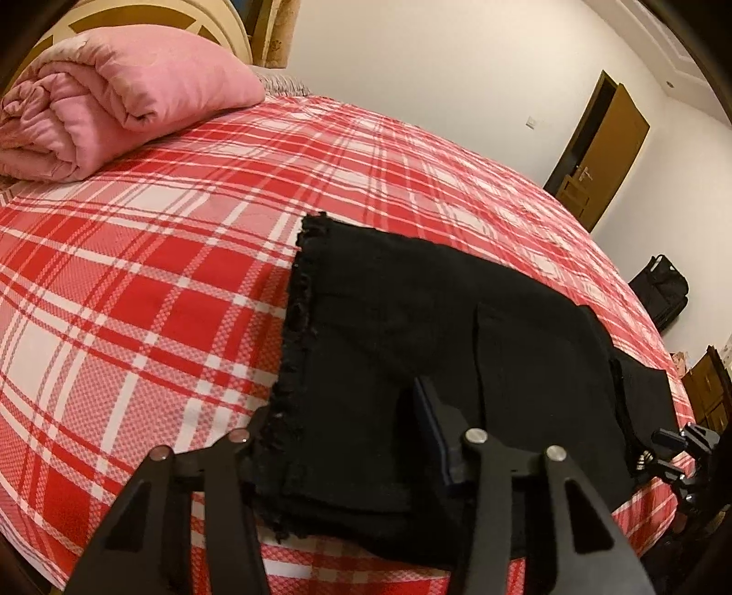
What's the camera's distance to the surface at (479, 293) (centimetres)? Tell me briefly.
Looks like 15.1 cm.

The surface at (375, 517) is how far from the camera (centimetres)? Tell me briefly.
It's about 7.7 cm away.

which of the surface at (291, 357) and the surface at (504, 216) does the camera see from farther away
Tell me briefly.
I think the surface at (504, 216).

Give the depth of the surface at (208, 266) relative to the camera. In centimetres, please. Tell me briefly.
15.3 cm from the camera.

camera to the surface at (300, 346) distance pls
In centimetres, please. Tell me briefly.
Approximately 10.6 cm.

